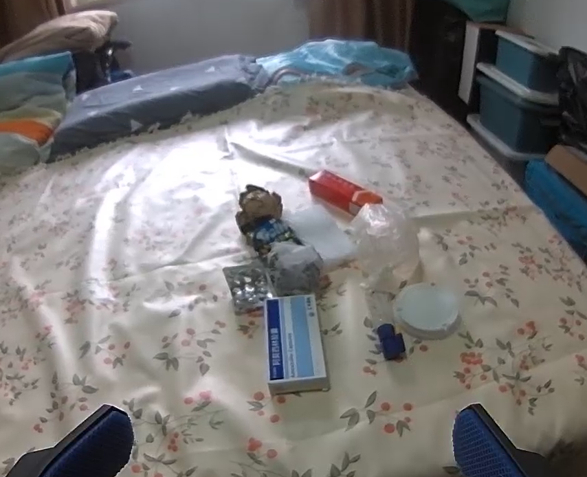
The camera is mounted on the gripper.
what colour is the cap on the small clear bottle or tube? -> dark blue
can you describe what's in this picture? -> a bed with a flowery cover has a few small things scattered on it, including a couple of boxes, a blister pack, crumpled plastic and a round white object, with bedding at the back and storage tubs off to the right.
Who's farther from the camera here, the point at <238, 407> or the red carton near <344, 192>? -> the red carton near <344, 192>
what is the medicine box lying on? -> a floral bedspread
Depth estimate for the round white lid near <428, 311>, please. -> 50.5 centimetres
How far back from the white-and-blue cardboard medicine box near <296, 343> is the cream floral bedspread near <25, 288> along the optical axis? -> 15.5 centimetres
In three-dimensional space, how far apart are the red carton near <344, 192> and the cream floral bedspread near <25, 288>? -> 58.1 centimetres
